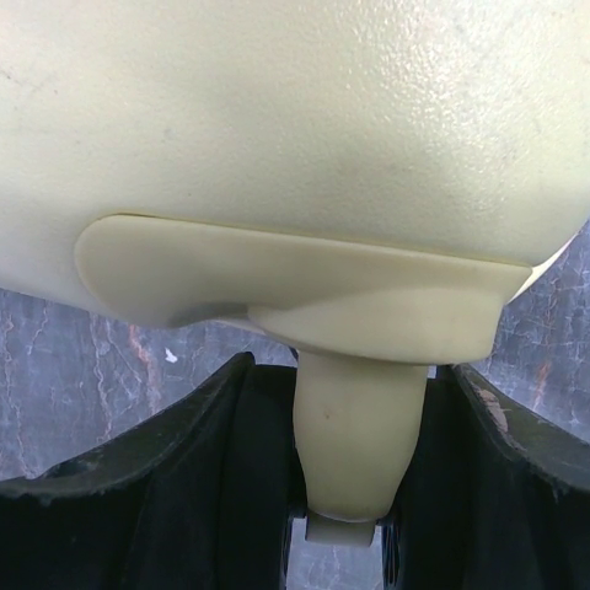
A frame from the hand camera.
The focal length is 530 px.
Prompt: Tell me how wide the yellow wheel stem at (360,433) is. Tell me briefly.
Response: My estimate is 24 mm.

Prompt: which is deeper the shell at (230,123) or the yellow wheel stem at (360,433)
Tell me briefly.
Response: Probably the yellow wheel stem.

